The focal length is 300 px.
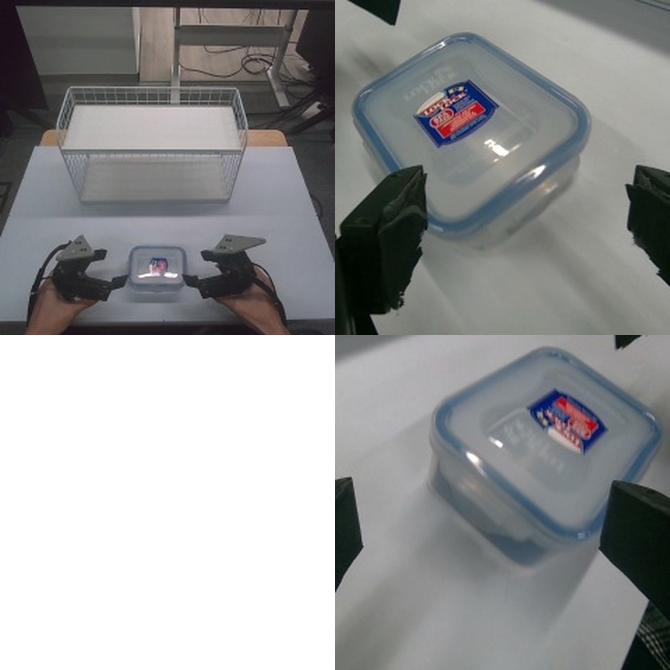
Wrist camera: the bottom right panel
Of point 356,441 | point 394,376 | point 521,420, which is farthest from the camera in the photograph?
point 394,376

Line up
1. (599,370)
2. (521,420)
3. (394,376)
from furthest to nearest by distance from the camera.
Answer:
(599,370) > (394,376) > (521,420)

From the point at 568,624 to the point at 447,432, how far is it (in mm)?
112

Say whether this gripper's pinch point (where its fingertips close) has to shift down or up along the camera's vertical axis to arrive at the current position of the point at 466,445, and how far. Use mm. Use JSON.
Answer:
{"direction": "up", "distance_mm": 26}

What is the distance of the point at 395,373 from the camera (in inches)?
8.41

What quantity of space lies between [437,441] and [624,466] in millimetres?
92

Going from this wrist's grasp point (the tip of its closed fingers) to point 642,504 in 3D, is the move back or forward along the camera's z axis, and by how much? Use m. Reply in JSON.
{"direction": "back", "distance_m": 0.025}

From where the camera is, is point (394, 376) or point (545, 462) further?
point (394, 376)

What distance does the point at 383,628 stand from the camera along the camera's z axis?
125 mm

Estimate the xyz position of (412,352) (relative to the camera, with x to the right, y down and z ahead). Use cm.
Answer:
(-7.2, -12.0, 23.3)

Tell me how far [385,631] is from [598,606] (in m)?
0.11

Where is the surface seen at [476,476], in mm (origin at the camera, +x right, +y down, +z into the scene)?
(-11, -11, 127)

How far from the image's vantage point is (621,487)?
3.73 inches

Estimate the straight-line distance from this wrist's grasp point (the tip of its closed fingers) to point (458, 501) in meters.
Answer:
0.07

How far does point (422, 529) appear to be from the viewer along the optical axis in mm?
156

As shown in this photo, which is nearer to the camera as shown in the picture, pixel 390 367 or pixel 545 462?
pixel 545 462

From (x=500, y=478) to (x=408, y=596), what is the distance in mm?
69

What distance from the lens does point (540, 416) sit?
15.6cm

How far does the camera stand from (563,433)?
154 mm

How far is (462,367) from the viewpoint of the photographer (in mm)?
244

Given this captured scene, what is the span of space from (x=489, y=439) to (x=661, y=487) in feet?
0.55

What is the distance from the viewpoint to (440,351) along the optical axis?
0.807ft

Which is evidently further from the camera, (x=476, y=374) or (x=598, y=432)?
(x=476, y=374)

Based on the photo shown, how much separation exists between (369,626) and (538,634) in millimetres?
79

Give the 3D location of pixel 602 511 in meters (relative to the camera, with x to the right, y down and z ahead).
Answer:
(0.042, 0.004, 0.138)

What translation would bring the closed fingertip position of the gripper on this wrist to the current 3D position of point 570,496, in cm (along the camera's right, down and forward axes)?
(3.4, -0.5, 2.3)

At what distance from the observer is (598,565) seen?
185mm
